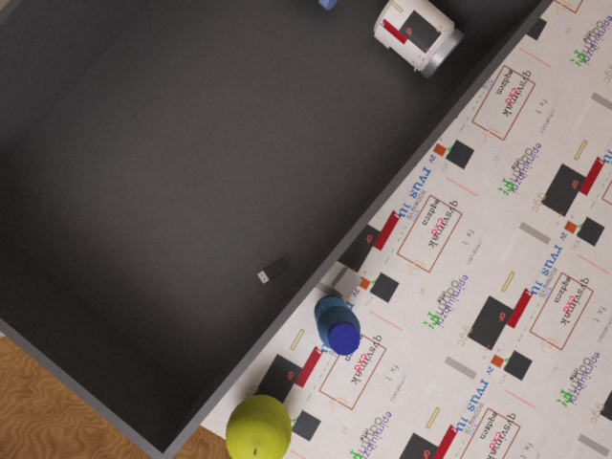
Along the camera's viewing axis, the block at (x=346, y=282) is 41.3 cm out.
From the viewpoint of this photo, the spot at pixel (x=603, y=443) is 45.3 cm away.
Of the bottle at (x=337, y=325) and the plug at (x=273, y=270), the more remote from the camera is the plug.
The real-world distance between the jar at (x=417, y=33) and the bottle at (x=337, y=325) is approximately 34.2 cm.
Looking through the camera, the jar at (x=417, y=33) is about 39.7 cm away.
